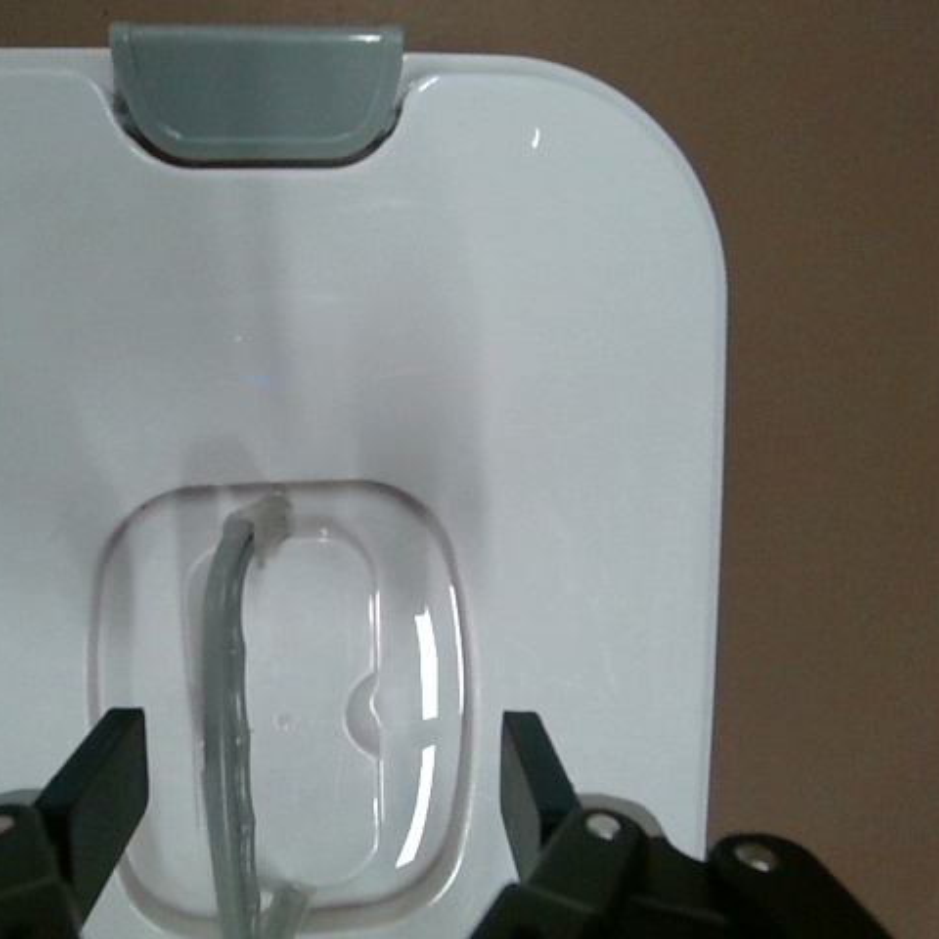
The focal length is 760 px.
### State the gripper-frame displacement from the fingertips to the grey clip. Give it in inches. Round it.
left 1 inch, up 6 inches and forward 0 inches

